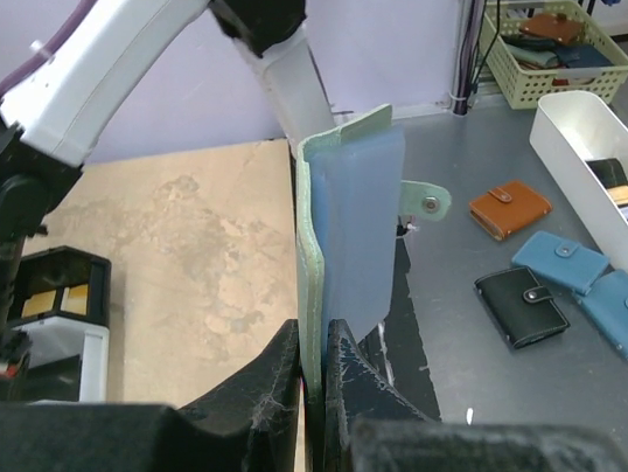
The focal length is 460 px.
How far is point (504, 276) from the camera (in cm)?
61.1
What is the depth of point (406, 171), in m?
0.786
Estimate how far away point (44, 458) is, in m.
0.031
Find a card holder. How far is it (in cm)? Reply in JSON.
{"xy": [520, 304], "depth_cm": 58.1}
